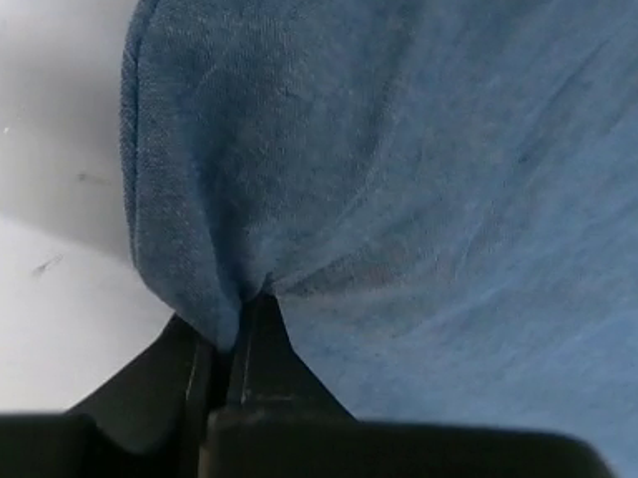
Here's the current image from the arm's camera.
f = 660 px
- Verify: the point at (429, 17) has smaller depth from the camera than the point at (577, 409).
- yes
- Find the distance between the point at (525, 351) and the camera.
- 19.3 centimeters
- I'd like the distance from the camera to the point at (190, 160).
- 12.0 centimeters
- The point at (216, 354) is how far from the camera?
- 11.1 centimeters
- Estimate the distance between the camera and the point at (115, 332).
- 15.6 centimeters
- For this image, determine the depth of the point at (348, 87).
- 12.1 centimeters
